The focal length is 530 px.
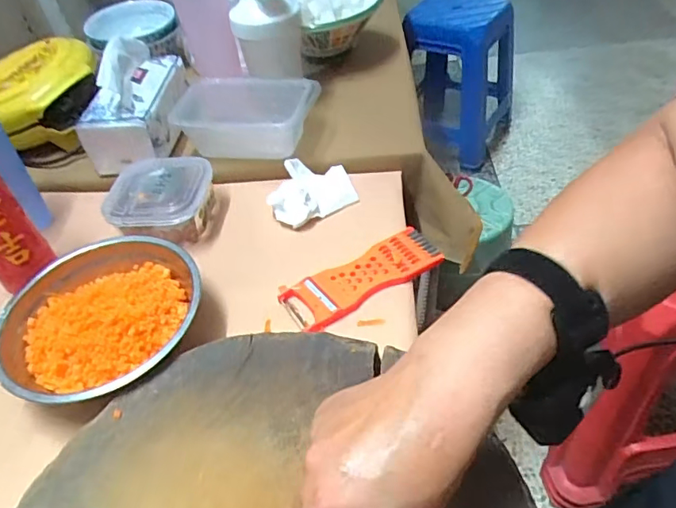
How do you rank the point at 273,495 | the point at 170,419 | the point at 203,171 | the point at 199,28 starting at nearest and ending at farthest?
the point at 273,495 < the point at 170,419 < the point at 203,171 < the point at 199,28

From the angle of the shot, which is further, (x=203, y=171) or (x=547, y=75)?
(x=547, y=75)

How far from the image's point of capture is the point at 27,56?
27.78 inches

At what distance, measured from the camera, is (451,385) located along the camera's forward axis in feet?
0.841

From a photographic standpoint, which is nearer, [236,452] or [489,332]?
[489,332]

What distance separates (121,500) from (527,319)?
0.300 meters

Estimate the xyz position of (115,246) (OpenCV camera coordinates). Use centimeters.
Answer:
(-22.6, -0.8, 53.4)

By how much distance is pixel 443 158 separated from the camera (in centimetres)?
187.6

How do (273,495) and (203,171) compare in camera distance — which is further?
(203,171)

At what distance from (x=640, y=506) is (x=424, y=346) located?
257 mm

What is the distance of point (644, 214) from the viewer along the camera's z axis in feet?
0.950

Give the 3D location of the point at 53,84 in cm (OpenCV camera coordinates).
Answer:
(-37.1, -22.1, 68.5)

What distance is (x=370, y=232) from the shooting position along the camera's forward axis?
24.54 inches

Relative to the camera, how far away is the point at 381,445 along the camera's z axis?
24.7 cm

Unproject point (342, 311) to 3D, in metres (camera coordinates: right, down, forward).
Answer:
(0.004, 0.056, 0.507)

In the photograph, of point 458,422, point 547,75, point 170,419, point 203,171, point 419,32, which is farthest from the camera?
point 547,75

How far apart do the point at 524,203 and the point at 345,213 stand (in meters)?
1.251

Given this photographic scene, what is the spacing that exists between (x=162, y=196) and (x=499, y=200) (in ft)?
3.220

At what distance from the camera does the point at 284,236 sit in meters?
0.598

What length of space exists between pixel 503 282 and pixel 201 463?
25.1 cm

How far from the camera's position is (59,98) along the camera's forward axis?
2.249 feet

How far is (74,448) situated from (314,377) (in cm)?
19.0

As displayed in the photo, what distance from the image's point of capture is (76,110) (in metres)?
0.698
